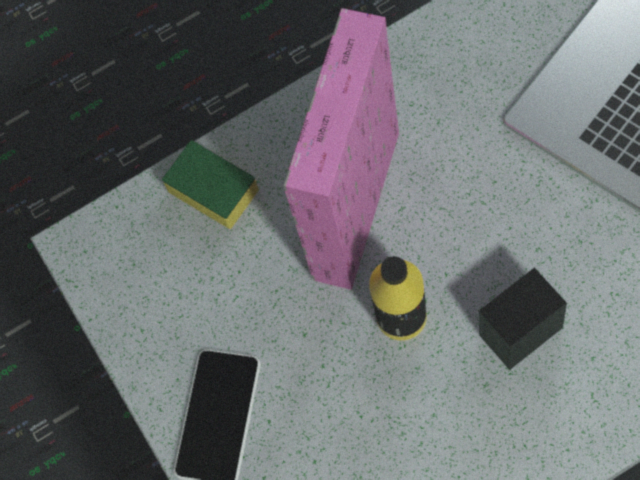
The phone seen at x=217, y=416 sits 1.76 meters from the camera.
The surface at x=238, y=379 sits 1.77 meters from the camera.
The surface at x=328, y=246 sits 1.68 meters from the camera.
The surface at x=167, y=176 sits 1.85 meters from the camera.
The box seen at x=522, y=318 sits 1.67 meters from the camera.
The sponge seen at x=210, y=184 sits 1.83 meters from the camera.
Comparing the surface at x=550, y=115 with the surface at x=68, y=326, the nearer to the camera is the surface at x=550, y=115.
The z-distance from the camera to the surface at x=265, y=177 is 1.88 meters.
